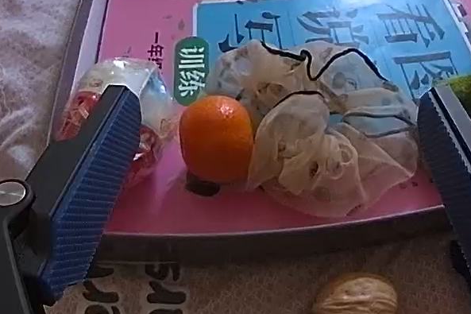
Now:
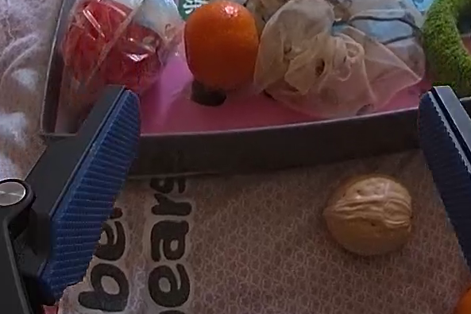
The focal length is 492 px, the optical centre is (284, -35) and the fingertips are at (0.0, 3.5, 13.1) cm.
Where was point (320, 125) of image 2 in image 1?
[312, 229]
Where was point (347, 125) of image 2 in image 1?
[337, 228]
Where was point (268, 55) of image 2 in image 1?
[263, 153]
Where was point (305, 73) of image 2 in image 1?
[299, 175]
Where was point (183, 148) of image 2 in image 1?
[177, 242]
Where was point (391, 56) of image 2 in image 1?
[384, 155]
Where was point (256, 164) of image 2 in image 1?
[249, 256]
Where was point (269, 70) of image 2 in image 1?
[264, 167]
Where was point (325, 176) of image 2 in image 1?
[315, 268]
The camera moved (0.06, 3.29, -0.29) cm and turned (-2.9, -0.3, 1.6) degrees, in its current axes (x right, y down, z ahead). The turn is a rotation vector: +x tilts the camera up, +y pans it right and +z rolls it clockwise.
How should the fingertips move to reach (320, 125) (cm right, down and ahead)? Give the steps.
Match in image 1: (312, 229)
Lens distortion: too large to triangulate
Depth ≈ 17.8 cm
Right of the camera ≈ 1.4 cm
Down from the camera ≈ 6.0 cm
Offset = (right, down, depth) - fingertips = (1.4, 6.0, 17.8) - (0.0, 3.5, 13.1) = (1.4, 2.5, 4.7) cm
Between the fingers? no
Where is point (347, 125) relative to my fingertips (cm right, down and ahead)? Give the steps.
Match in image 1: (337, 228)
Lens distortion: too large to triangulate
Depth ≈ 18.0 cm
Right of the camera ≈ 2.4 cm
Down from the camera ≈ 6.1 cm
Offset = (right, down, depth) - fingertips = (2.4, 6.1, 18.0) - (0.0, 3.5, 13.1) = (2.4, 2.6, 4.9) cm
Between the fingers? no
